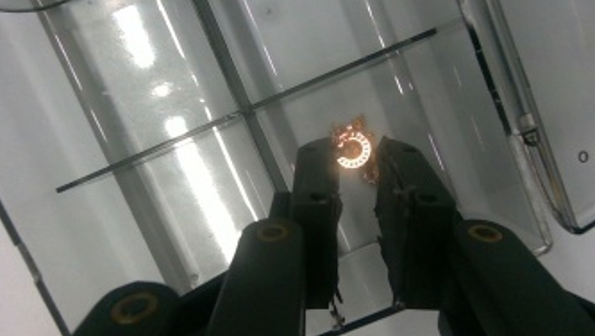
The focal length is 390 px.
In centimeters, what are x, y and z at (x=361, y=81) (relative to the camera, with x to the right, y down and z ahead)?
(2.2, -3.0, 13.2)

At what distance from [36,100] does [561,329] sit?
160mm

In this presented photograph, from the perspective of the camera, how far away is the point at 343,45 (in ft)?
0.428

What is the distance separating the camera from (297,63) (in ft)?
0.433

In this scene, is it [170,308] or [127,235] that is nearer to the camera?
[170,308]

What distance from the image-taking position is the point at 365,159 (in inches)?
4.36

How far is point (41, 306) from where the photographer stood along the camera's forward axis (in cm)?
15.2

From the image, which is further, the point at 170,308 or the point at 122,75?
the point at 122,75

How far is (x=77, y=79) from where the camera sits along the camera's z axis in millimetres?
135

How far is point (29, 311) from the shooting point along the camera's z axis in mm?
152

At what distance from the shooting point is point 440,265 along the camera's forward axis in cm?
7.5

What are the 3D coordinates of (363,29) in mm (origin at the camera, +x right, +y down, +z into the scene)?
(23, -47, 129)

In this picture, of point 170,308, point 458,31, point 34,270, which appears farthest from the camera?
point 34,270

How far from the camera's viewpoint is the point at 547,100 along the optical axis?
0.131m

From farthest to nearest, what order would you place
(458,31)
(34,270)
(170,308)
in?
1. (34,270)
2. (458,31)
3. (170,308)

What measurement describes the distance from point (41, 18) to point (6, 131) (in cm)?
4.2

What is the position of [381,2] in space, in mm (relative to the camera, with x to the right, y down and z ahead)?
(28, -56, 128)

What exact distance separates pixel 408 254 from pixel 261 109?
0.078m

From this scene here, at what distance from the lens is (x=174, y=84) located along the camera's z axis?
0.135 metres

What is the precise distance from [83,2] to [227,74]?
0.175ft

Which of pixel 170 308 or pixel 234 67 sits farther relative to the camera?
pixel 234 67

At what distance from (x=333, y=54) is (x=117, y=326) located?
0.104 metres

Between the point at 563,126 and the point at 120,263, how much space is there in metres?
0.168
